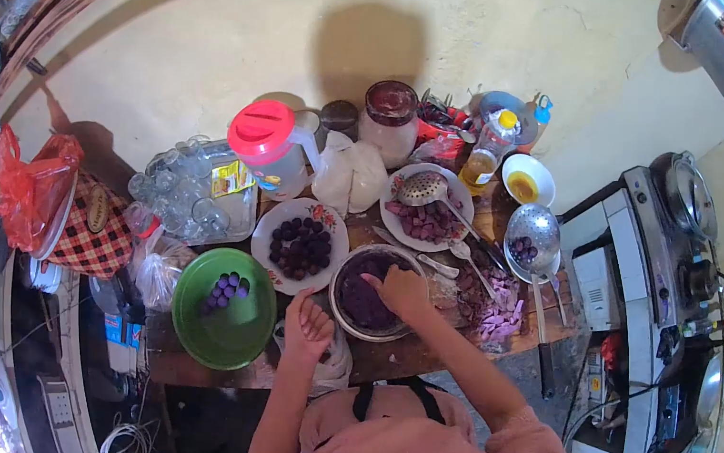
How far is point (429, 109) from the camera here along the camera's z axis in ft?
2.059

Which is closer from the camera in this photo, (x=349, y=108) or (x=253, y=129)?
(x=253, y=129)

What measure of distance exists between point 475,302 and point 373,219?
286 mm

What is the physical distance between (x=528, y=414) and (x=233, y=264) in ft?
2.043

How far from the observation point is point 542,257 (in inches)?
23.15

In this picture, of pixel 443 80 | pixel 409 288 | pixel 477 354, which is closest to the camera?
pixel 477 354

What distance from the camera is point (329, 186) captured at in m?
0.601

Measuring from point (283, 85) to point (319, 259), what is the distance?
15.09 inches

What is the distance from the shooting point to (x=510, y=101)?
1.946 feet

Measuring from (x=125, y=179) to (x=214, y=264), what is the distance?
17.46 inches

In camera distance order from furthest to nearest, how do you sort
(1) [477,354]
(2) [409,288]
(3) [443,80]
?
1. (3) [443,80]
2. (2) [409,288]
3. (1) [477,354]

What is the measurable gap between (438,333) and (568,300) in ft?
1.504

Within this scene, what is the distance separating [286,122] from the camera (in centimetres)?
48.0

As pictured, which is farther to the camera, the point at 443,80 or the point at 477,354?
the point at 443,80

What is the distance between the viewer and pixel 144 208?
1.839 feet

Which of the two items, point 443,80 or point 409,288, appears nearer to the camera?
point 409,288

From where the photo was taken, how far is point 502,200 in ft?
2.214

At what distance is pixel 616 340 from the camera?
1.061 m

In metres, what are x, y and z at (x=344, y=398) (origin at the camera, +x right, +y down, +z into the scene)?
(-0.035, 0.305, 0.459)

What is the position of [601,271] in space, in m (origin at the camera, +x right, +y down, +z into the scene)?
(1.268, 0.213, 1.160)

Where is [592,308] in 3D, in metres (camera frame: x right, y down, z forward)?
(1.294, 0.436, 1.220)

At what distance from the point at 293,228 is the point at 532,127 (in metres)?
0.611

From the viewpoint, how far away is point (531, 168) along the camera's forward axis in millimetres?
655
